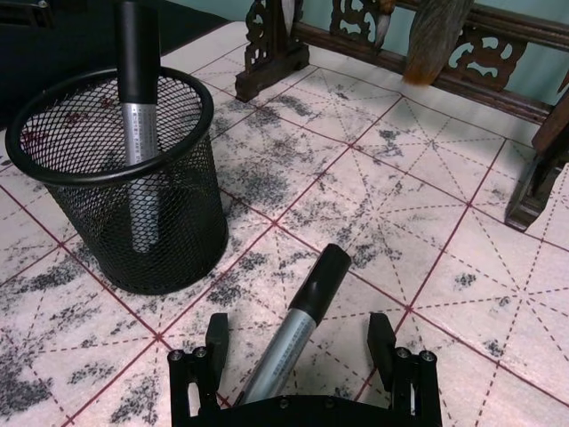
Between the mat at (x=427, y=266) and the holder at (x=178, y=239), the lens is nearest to the holder.
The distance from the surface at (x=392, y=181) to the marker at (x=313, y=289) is 12 cm.
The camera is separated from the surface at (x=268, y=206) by 25 cm.
